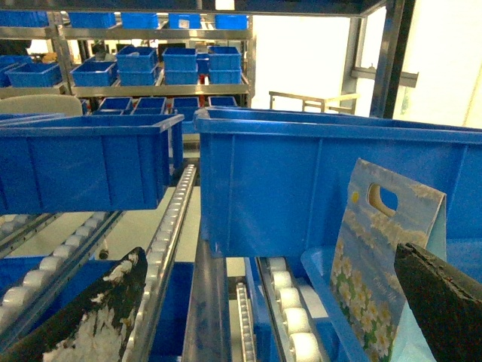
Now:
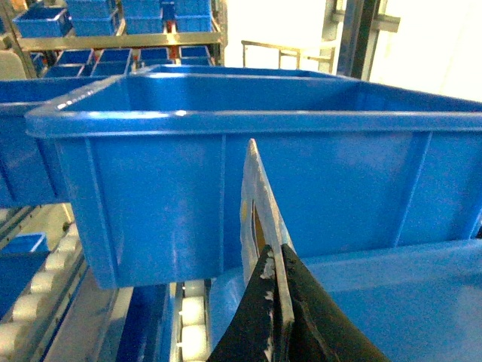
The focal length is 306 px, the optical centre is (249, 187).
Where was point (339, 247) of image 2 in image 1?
hidden
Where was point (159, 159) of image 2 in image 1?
[274, 154]
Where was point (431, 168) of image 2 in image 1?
[467, 175]
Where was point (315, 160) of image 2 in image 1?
[381, 162]
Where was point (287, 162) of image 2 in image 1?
hidden
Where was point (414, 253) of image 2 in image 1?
[457, 245]
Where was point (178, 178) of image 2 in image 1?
[285, 169]
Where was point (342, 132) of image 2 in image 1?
[401, 142]
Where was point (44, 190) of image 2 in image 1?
[132, 198]
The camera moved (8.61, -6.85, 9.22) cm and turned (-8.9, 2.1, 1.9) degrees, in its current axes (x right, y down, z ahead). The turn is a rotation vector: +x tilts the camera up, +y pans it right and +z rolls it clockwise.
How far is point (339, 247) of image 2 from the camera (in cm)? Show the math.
Match in image 1: hidden, so can't triangulate
Depth by eye ≈ 33.6 cm
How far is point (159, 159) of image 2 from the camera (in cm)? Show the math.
Match in image 1: (274, 154)
Lens distortion: small
Without the rotation = (274, 154) rotated by (8.9, -2.1, -1.9) degrees = (261, 104)
Shift in x = 261 - 159 = 102 px
Pixels from centre = 261 - 249 = 12 px
Depth = (focal length · move right - pixels from centre · move ahead) / shift = (306 · 8.61 - 12 · 9.22) / 102 = (2634.66 - 110.64) / 102 = 2524.02 / 102 = 24.7 cm
